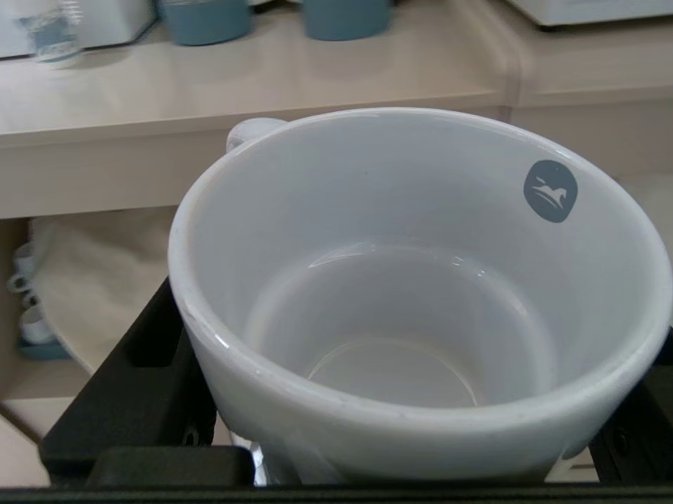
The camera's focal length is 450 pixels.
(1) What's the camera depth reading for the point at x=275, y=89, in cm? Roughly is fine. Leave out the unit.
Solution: 48
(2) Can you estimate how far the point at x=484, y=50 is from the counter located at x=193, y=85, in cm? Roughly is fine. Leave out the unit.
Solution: 31
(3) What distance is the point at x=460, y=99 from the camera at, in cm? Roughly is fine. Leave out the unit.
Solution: 43
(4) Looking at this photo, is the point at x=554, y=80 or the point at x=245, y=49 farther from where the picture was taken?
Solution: point at x=245, y=49
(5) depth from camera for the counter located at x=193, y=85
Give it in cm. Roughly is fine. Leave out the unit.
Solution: 51
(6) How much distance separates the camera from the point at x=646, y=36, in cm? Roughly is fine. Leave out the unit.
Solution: 49
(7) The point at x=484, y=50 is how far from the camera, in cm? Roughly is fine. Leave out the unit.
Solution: 44
